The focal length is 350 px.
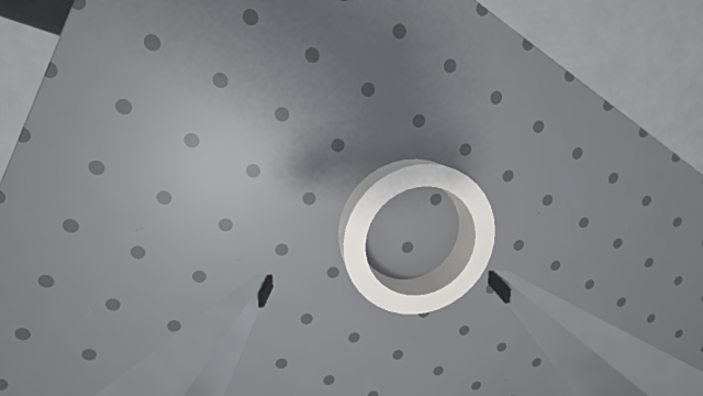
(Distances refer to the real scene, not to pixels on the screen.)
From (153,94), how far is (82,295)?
0.137 metres

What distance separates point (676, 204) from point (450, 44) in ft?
0.775

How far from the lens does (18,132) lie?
3.106 feet

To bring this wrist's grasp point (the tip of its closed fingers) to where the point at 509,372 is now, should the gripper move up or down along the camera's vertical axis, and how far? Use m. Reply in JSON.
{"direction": "down", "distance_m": 0.121}

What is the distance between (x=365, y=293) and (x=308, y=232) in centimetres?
5.6

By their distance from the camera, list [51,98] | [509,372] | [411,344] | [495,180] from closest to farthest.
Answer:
[51,98] < [495,180] < [411,344] < [509,372]

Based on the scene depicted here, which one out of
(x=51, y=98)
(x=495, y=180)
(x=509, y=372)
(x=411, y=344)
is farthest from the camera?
(x=509, y=372)

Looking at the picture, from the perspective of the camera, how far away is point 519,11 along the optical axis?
43.29 inches

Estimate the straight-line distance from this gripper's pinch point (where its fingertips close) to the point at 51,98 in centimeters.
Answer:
21.0

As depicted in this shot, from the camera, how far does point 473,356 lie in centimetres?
29.0

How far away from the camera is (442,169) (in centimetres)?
22.1

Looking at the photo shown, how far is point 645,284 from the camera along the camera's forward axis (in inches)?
11.94

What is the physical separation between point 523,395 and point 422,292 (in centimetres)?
16.4

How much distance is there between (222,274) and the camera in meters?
0.237

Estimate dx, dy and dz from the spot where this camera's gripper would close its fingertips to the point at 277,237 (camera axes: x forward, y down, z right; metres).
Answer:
(0.113, -0.002, -0.061)

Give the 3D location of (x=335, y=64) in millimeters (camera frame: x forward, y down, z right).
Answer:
(218, -83, -10)

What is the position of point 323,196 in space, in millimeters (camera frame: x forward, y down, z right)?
(236, -1, -19)

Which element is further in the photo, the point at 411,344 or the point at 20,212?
the point at 411,344

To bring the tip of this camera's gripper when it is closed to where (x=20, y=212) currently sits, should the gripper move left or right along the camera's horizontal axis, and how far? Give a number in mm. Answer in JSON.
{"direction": "left", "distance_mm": 206}

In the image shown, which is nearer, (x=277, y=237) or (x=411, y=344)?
(x=277, y=237)

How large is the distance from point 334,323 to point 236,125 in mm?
156

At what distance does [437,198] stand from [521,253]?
3.39 inches

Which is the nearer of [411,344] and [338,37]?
[338,37]

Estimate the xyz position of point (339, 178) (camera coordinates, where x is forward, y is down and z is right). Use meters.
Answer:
(0.236, -0.013, -0.008)

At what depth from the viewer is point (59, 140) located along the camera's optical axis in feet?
0.663

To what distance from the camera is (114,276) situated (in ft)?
0.740

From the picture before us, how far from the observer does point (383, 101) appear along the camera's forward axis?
0.228 metres
